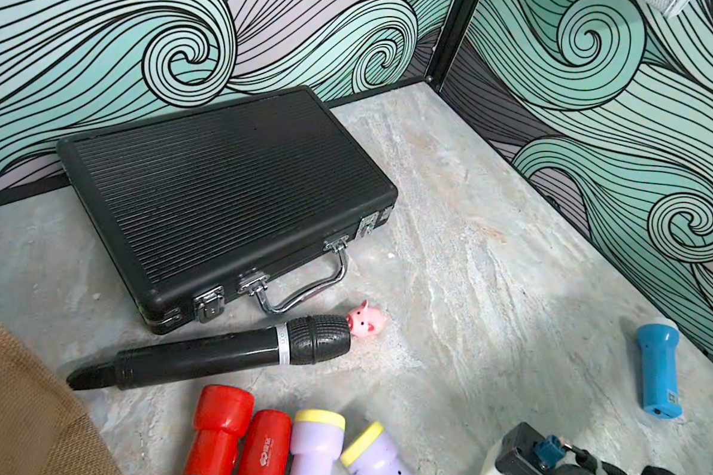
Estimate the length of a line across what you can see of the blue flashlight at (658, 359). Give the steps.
True span ~ 11.3 cm
Edges: (658, 323), (660, 418)
Span in pixels = sqrt((660 - 658)**2 + (418 - 323)**2) = 95 px
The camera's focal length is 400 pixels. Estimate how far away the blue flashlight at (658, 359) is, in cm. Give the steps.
Depth = focal length * true span / span in pixels = 400 * 11.3 / 95 = 47.6 cm
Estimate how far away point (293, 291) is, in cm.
44.4
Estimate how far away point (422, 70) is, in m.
0.785
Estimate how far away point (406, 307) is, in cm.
48.0
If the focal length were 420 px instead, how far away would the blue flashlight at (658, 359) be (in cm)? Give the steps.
Depth = focal length * true span / span in pixels = 420 * 11.3 / 95 = 50.0 cm
